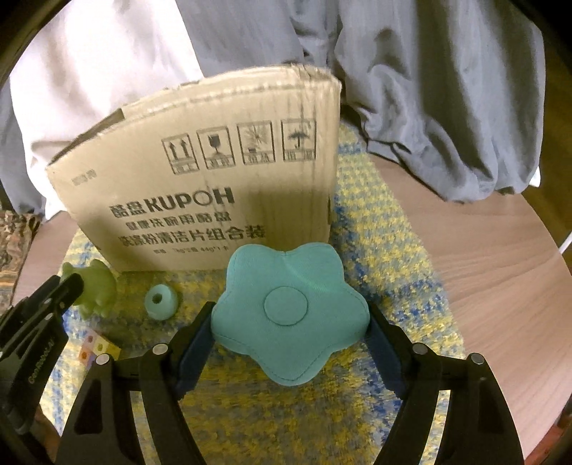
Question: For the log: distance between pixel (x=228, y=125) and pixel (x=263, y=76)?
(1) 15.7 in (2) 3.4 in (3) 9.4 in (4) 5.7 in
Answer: 4

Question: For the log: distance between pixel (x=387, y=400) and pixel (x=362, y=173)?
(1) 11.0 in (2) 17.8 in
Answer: 1

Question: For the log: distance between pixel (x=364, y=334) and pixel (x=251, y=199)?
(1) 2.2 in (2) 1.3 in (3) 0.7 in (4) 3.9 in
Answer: 4

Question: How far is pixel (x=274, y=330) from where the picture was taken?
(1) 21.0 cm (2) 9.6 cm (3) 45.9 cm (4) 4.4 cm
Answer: 2

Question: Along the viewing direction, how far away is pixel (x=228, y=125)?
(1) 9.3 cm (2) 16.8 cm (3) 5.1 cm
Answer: 1

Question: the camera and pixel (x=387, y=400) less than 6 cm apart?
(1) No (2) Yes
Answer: 1

